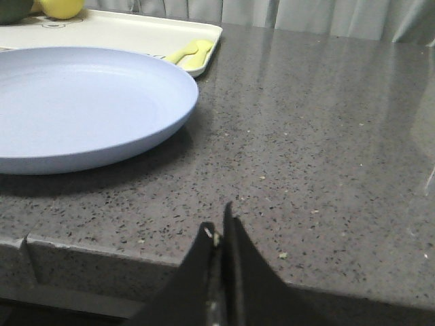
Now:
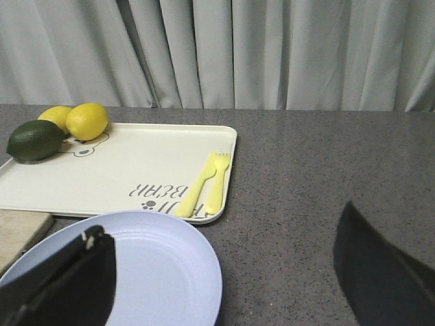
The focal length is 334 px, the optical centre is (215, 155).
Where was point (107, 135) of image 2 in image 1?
[81, 19]
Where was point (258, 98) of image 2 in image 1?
[247, 13]
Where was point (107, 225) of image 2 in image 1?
[71, 57]
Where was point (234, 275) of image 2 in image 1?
[211, 112]
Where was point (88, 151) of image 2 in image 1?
[58, 25]
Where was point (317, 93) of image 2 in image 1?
[307, 12]
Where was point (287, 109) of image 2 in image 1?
[276, 28]
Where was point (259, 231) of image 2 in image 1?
[239, 90]
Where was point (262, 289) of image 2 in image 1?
[239, 122]
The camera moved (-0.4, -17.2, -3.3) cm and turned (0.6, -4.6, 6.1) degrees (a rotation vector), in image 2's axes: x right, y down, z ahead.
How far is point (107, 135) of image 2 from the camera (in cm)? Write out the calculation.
In image 1: (81, 19)
Lens distortion: small
With the camera's turn undone = (81, 19) rotated by (-0.6, 4.6, -6.1) degrees = (99, 40)
Shift in y = 40 - 135 = -95 px
Pixels from centre = 40 - 155 = -115 px
Depth = (focal length · move down - pixels from centre · move ahead) / shift = (334 · (-17.2) - (-115) · (-3.3)) / (-95) = (-5744.8 - 379.5) / (-95) = -6124.3 / (-95) = 64.5 cm
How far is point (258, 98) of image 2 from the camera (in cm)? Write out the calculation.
In image 1: (247, 13)
Lens distortion: small
With the camera's turn undone = (247, 13) rotated by (-0.6, 4.6, -6.1) degrees = (259, 12)
Shift in y = 12 - 98 = -86 px
Pixels from centre = 12 - 155 = -143 px
Depth = (focal length · move down - pixels from centre · move ahead) / shift = (334 · (-17.2) - (-143) · (-3.3)) / (-86) = (-5744.8 - 471.9) / (-86) = -6216.7 / (-86) = 72.3 cm
